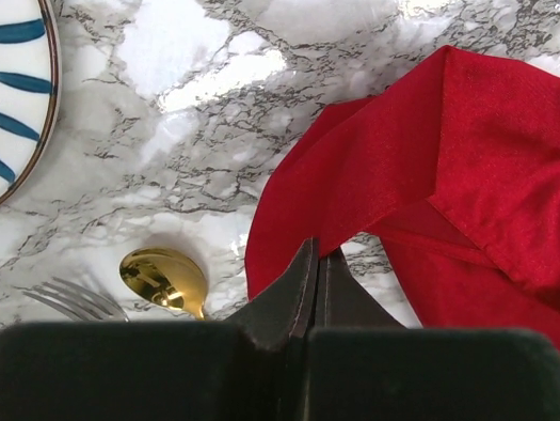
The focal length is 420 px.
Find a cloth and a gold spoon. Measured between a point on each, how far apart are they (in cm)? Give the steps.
Cloth: at (514, 187), depth ≈ 23.6 cm
Gold spoon: at (161, 275), depth ≈ 22.2 cm
Offset across the image ≈ 20.0 cm
Depth offset = 23.6 − 22.2 = 1.4 cm
Distance = √(offset across the image² + depth offset²) = √(20.0² + 1.4²) = 20.0 cm
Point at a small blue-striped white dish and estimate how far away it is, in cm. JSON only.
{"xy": [29, 79], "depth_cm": 19.7}
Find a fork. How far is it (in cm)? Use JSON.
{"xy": [78, 303], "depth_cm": 24.7}
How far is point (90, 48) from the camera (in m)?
0.20
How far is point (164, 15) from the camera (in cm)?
20.2
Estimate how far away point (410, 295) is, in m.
0.25
